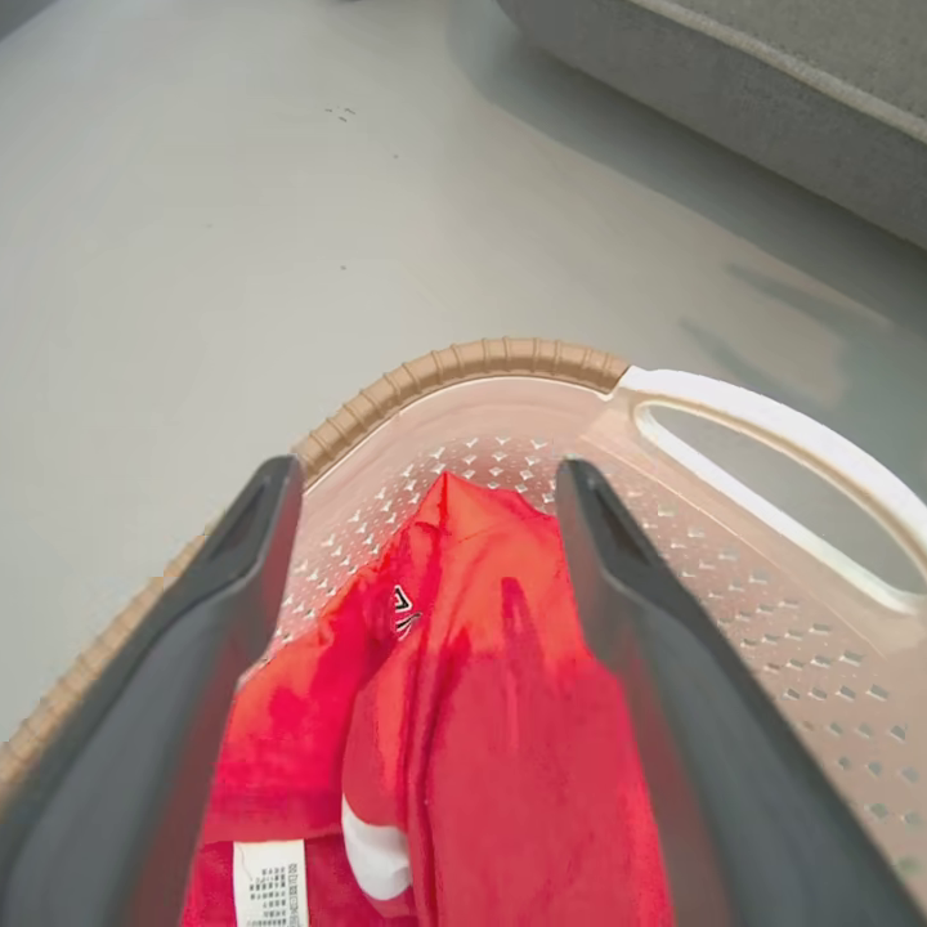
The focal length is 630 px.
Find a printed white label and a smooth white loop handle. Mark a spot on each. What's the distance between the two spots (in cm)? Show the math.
Printed white label: at (269, 882), depth ≈ 22.9 cm
Smooth white loop handle: at (811, 449), depth ≈ 16.7 cm
Gap in the image plane ≈ 22.5 cm
Depth gap = 22.9 - 16.7 = 6.2 cm
Straight-line distance = sqrt(gap in the image plane^2 + depth gap^2) = sqrt(22.5^2 + 6.2^2) = 23.3 cm
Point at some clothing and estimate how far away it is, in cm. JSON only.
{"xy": [474, 721], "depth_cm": 21.5}
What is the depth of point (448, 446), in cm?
22.9
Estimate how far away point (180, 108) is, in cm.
44.1
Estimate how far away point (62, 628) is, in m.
0.33
